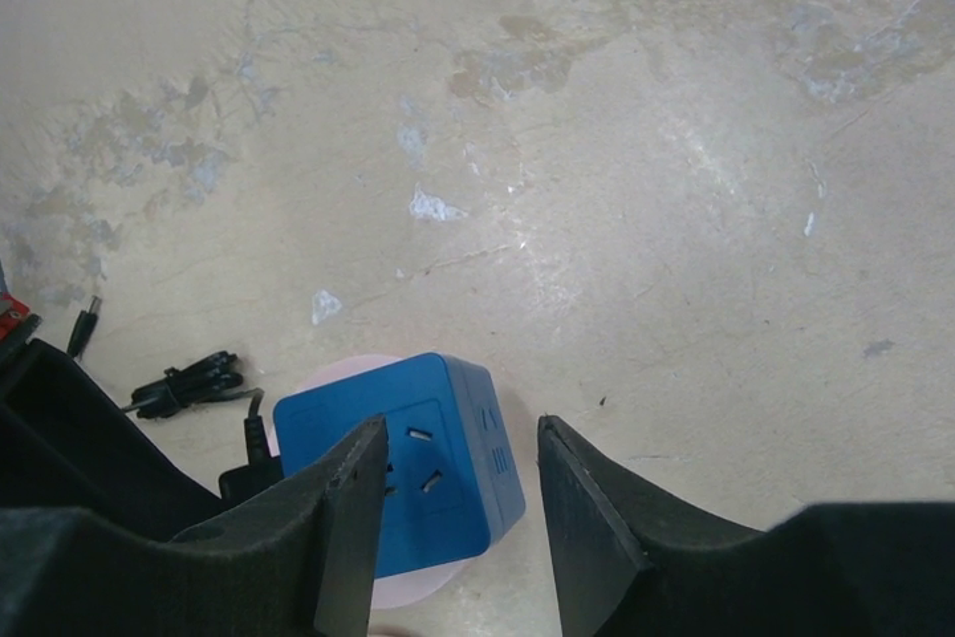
Q1. distance gripper fingertips→the blue cube socket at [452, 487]?
A1. 0.9 in.

